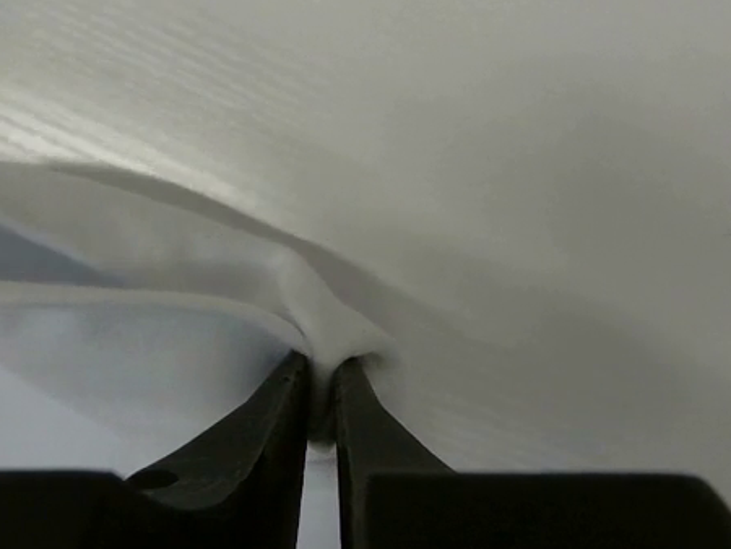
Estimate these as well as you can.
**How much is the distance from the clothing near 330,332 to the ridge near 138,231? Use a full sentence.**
The actual distance between the clothing near 330,332 and the ridge near 138,231 is close to 2.2 inches.

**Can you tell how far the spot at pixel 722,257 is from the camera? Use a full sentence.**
The z-distance from the camera to the spot at pixel 722,257 is 6.9 inches.

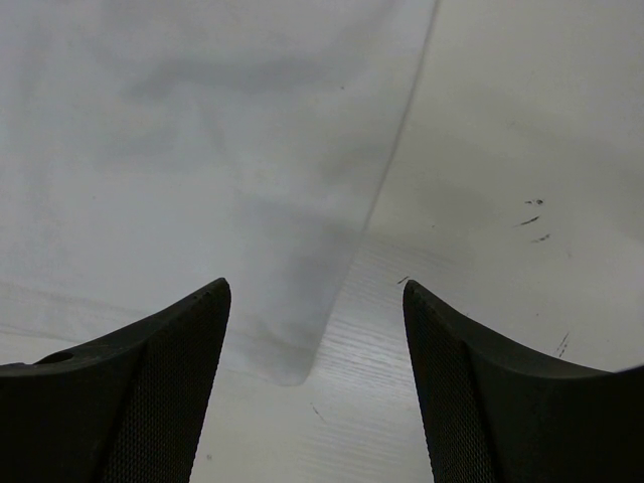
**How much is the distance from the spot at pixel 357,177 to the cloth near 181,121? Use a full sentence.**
The actual distance between the spot at pixel 357,177 and the cloth near 181,121 is close to 3.6 inches.

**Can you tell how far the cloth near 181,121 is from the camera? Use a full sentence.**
The z-distance from the camera to the cloth near 181,121 is 7.5 inches.

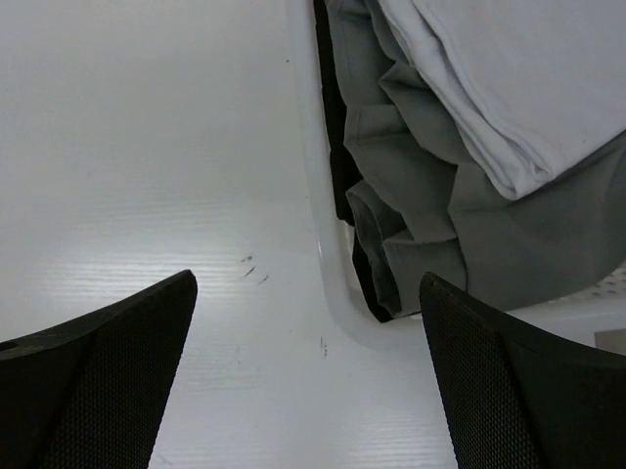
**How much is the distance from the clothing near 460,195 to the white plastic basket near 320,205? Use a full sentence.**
The actual distance between the clothing near 460,195 and the white plastic basket near 320,205 is close to 3.1 inches.

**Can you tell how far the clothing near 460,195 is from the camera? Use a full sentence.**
The z-distance from the camera to the clothing near 460,195 is 8.3 inches.

